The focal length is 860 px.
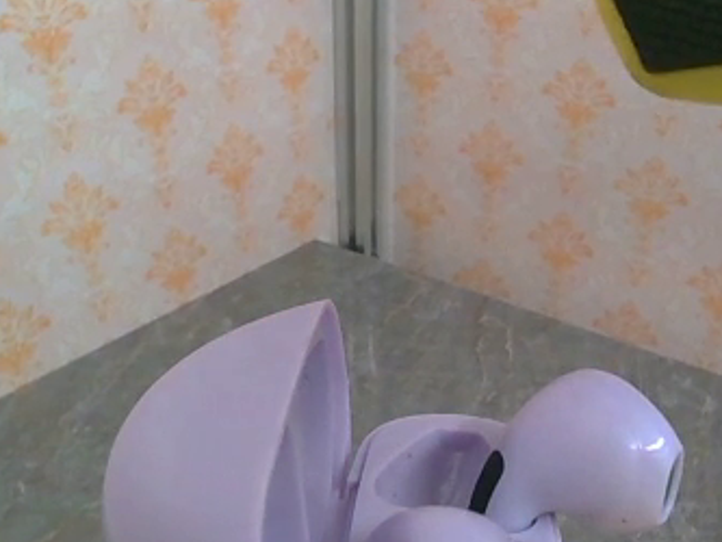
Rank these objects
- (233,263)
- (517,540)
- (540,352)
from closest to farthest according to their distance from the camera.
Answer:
1. (517,540)
2. (540,352)
3. (233,263)

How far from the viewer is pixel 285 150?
0.736m

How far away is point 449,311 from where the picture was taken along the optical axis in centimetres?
67.4

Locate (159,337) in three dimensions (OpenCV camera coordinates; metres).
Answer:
(-0.146, 0.049, 0.638)

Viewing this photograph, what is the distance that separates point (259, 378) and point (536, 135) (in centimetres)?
64.5

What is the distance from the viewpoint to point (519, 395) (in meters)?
0.566

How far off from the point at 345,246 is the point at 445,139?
0.145 meters

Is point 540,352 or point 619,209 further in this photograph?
point 619,209

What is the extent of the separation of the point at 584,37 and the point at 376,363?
0.284 metres

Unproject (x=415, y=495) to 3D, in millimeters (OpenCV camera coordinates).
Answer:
(5, 22, 83)

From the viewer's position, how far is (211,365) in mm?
73

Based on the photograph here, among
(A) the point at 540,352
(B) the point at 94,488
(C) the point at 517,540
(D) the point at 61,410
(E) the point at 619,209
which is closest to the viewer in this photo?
(C) the point at 517,540

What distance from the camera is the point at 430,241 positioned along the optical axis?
2.604 feet

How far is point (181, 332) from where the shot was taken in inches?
25.36

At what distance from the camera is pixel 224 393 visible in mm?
69

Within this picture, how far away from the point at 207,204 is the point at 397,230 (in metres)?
0.203

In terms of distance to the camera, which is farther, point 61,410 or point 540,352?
point 540,352

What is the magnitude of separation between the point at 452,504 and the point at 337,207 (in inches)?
28.82

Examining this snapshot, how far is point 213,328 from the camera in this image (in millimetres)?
651

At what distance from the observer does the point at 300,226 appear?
0.776m

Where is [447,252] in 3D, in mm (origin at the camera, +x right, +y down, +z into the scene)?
(80, -16, 785)

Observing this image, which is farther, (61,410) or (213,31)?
(213,31)

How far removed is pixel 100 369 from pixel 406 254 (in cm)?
32.1
